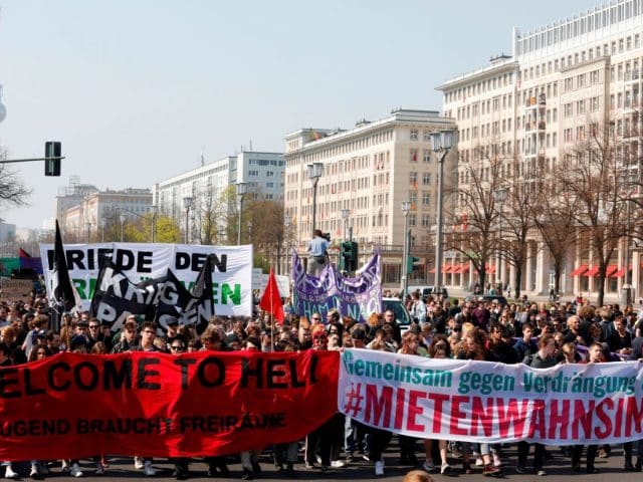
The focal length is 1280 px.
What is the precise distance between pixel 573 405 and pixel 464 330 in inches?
86.6

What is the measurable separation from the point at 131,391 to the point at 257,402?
148 cm

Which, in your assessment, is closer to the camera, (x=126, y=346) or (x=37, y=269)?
(x=126, y=346)

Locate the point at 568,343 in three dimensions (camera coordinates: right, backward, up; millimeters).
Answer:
(3096, -16145, -1293)

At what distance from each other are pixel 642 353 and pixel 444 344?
4713 millimetres

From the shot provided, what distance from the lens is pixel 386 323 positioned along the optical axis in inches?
781

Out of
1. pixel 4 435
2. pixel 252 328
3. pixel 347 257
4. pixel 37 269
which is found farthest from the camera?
pixel 37 269

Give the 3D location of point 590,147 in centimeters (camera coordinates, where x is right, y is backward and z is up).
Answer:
(1504, -7197, 526)

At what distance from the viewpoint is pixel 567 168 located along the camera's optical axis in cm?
7190

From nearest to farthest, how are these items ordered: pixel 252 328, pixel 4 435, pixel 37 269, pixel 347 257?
pixel 4 435 < pixel 252 328 < pixel 347 257 < pixel 37 269

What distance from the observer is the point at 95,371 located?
14336mm

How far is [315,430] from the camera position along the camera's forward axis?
15351 millimetres

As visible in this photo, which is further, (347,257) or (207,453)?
(347,257)

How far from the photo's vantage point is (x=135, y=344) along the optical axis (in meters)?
16.1

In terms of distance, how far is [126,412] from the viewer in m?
14.4

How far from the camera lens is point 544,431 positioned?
15.4 metres

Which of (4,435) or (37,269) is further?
(37,269)

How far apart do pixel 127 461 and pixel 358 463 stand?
2.84m

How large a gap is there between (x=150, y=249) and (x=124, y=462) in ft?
22.4

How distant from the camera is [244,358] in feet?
48.5

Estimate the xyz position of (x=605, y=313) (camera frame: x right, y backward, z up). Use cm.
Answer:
(554, -2513, -142)

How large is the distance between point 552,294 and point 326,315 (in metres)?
51.0

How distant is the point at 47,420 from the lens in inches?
558
